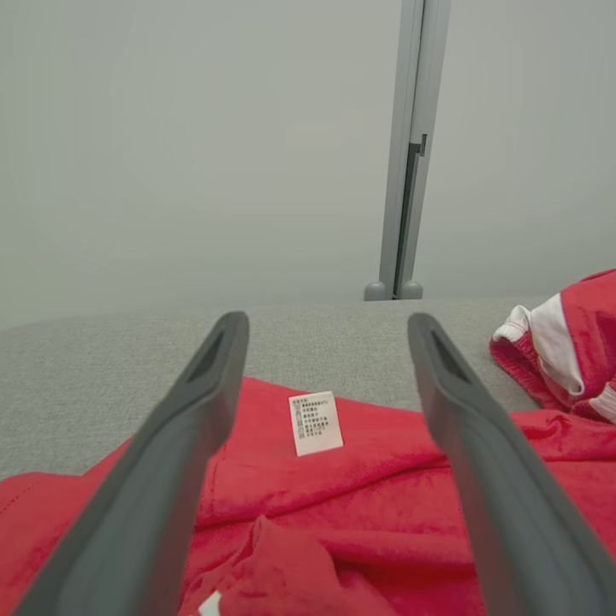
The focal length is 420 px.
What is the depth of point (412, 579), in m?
0.172
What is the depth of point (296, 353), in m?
0.361
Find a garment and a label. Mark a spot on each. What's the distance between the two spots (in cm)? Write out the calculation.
Garment: pixel (607, 504), depth ≈ 19.0 cm
Label: pixel (316, 423), depth ≈ 23.1 cm
Difference in the image plane ≈ 14.0 cm
Depth difference = 23.1 - 19.0 = 4.1 cm
Distance = sqrt(difference in the image plane^2 + depth difference^2) = sqrt(14.0^2 + 4.1^2) = 14.6 cm
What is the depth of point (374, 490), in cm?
21.1
